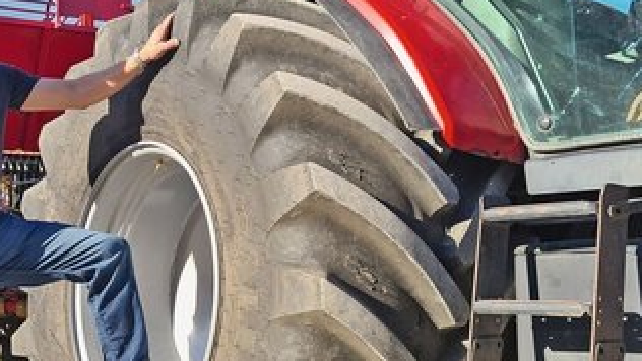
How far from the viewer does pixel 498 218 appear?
7.16ft

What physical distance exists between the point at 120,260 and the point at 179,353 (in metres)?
0.49

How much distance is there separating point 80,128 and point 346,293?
134 cm

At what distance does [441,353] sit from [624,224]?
44cm

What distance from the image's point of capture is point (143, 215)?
3.23m

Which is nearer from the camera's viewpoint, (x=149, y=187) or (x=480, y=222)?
(x=480, y=222)

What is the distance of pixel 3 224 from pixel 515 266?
151cm

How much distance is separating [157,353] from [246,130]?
1.03m

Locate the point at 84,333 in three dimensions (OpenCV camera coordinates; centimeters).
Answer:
(-71, 46, 314)

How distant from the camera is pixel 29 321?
3351 mm

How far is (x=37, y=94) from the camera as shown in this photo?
10.1 ft

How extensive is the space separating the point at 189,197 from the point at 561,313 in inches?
58.0

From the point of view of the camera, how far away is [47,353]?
125 inches

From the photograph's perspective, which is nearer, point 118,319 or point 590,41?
point 590,41

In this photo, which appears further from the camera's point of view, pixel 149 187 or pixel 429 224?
pixel 149 187

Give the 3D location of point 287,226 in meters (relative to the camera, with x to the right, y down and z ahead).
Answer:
(-0.07, 0.10, 2.27)

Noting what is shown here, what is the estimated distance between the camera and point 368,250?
2.19 m

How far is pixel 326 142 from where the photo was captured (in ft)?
7.60

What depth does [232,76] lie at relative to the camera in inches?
101

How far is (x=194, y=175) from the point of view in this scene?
8.76ft

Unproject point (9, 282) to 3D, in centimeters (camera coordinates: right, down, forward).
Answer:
(-90, 30, 303)
